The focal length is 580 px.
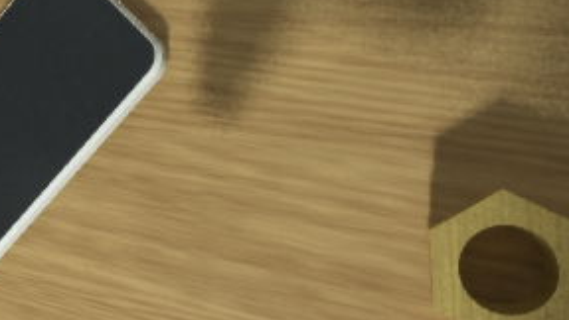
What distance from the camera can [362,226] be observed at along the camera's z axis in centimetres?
19.9

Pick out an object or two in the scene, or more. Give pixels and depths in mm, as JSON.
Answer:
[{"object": "phone", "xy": [12, 127], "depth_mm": 220}, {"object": "nut", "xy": [554, 285], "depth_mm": 172}]

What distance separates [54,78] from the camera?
0.713 feet

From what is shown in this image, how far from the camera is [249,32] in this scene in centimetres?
21.2

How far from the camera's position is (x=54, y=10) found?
220 millimetres

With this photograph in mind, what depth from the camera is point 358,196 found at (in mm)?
200

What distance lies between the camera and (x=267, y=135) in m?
0.21

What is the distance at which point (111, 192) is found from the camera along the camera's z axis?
218mm

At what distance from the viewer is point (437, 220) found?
195 millimetres

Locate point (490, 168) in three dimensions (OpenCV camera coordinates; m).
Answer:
(0.062, 0.003, 0.193)
